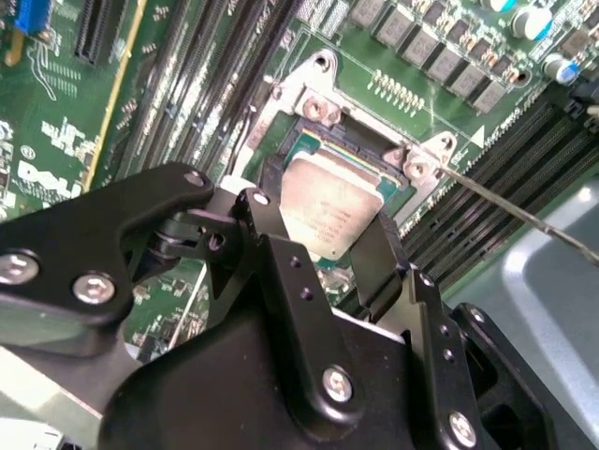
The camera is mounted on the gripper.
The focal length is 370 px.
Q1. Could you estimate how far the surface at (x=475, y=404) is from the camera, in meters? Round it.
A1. 0.08 m.

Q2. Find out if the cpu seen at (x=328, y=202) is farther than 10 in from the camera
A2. No.

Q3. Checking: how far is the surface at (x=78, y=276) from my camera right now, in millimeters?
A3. 64 mm.

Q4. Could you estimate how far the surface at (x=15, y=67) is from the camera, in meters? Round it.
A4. 0.13 m.

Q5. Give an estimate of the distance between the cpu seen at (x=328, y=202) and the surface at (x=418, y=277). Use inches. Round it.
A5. 2 in.

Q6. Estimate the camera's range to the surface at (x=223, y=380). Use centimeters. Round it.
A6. 6 cm.

